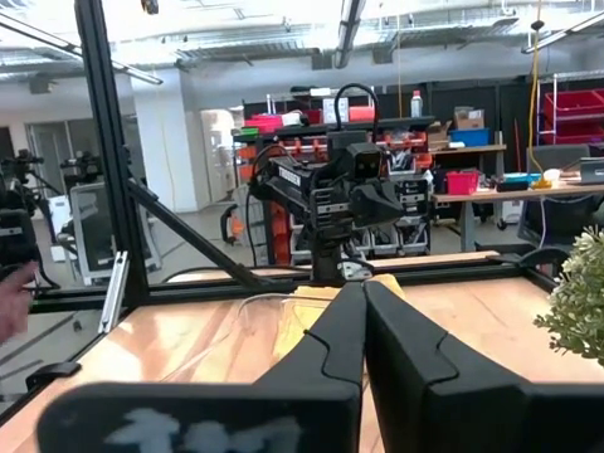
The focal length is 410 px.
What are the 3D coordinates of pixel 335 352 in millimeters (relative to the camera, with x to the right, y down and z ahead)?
(5, 20, 65)

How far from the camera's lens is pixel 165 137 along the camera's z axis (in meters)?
4.935

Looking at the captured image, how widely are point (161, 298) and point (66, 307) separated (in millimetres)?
184

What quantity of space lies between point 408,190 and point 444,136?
131.99 inches

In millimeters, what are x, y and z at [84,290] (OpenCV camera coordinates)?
(-431, 127, 826)

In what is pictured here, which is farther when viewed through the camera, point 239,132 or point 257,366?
point 239,132

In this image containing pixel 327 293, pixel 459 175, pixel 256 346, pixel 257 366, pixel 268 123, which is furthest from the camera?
pixel 268 123

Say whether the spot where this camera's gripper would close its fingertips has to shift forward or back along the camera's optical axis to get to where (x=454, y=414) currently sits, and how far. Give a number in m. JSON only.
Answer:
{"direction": "back", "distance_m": 0.061}

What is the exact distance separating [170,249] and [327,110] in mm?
2732

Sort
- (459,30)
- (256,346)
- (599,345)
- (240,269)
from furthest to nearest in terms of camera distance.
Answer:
(459,30) → (240,269) → (256,346) → (599,345)

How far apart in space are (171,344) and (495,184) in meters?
2.279

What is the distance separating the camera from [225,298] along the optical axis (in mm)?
763

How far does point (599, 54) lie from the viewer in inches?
166.69

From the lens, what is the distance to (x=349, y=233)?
613mm

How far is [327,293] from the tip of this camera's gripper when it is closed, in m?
0.568

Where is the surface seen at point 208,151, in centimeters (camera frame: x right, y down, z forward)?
(-112.7, -90.3, 497.5)

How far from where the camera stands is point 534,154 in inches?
105.90

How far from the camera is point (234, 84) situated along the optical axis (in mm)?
4774

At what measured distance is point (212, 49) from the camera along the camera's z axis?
184.70 inches

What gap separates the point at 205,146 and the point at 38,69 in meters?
1.891

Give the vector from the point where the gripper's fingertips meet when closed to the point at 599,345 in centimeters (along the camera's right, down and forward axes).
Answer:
(19.1, 6.4, 16.2)

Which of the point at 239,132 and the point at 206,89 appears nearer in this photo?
the point at 239,132

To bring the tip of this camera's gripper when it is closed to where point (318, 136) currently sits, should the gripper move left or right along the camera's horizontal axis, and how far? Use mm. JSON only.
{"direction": "right", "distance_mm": 81}

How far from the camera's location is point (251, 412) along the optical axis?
3.4cm

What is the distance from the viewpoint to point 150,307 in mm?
761

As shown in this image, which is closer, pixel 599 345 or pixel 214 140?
pixel 599 345

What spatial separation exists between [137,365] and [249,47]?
4733 mm
